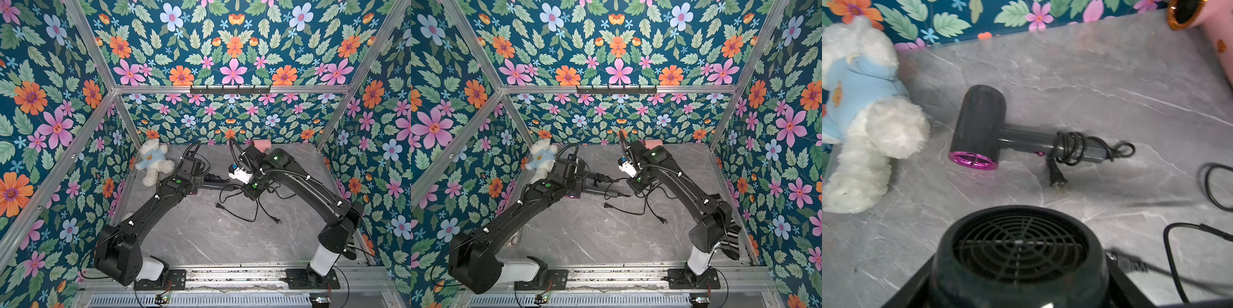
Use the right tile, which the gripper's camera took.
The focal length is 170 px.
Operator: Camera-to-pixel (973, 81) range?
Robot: 0.360 metres.
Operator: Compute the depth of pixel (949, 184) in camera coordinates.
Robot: 0.292 metres.
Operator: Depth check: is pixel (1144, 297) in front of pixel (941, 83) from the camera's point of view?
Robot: Yes.
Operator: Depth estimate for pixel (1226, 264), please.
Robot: 0.237 metres.
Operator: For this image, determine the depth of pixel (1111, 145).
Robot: 0.297 metres.
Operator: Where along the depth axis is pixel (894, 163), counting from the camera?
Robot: 0.308 metres.
